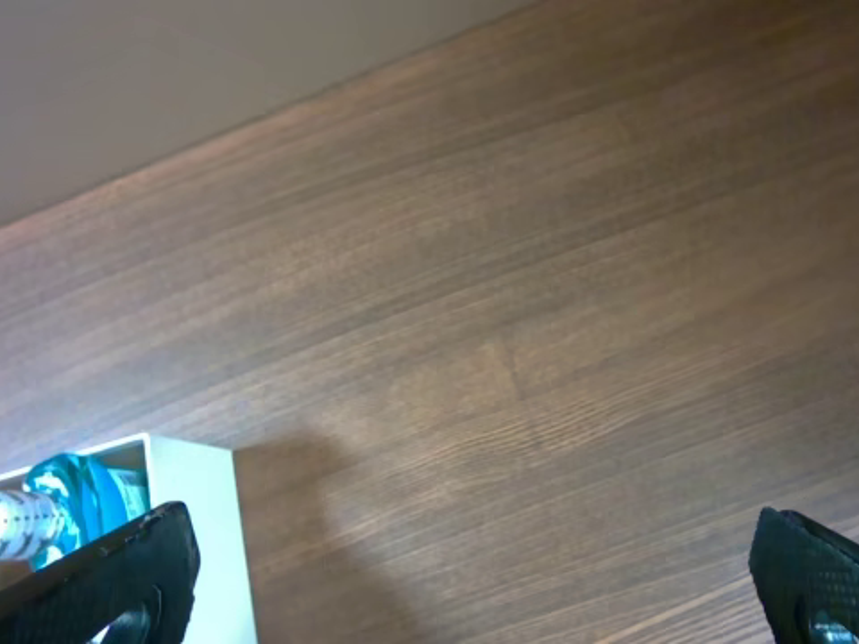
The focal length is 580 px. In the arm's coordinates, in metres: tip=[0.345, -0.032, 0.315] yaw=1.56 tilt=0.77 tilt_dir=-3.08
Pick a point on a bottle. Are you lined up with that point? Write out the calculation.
Bottle: at (83, 498)
Where the gripper would land, going straight down: (524, 525)
Error right in the picture ≈ -0.235 m
Error up in the picture ≈ 0.011 m
Picture right, in the arm's axes = (cos(yaw), sin(yaw)) = (cos(1.56), sin(1.56)) = (0.011, 1.000)
Picture up, in the arm's axes = (-sin(yaw), cos(yaw)) = (-1.000, 0.011)
Move = error right · picture right + error up · picture up = -0.235 · (0.011, 1.000) + 0.011 · (-1.000, 0.011) = (-0.014, -0.235) m
Target = tip + move = (0.345, -0.032) + (-0.014, -0.235) = (0.331, -0.267) m
Distance to move = √((-0.014)² + (-0.235)²) = 0.235 m
Lined up (within 0.02 m)? 0.235 ≥ 0.02, so no
